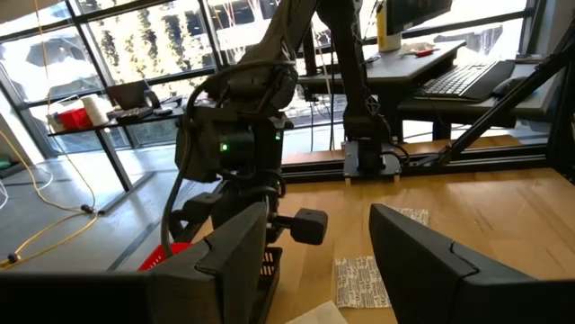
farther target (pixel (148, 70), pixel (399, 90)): Pixel (148, 70).
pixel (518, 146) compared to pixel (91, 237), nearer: Pixel (518, 146).
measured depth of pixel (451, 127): 0.85 m.
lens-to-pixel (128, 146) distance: 3.80 m.
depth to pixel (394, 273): 0.08 m.
